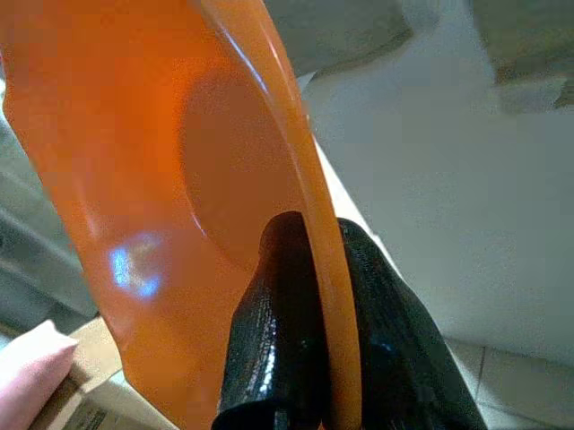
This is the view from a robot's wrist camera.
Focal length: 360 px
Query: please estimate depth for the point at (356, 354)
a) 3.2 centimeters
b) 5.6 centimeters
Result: b) 5.6 centimeters
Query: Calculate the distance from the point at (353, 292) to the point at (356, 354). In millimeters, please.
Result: 10 millimeters
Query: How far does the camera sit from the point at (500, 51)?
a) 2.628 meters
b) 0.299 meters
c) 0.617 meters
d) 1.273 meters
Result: b) 0.299 meters
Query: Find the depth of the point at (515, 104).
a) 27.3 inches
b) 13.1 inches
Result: b) 13.1 inches
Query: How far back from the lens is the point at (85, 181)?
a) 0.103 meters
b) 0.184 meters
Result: b) 0.184 meters
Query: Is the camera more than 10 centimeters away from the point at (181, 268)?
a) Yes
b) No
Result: a) Yes
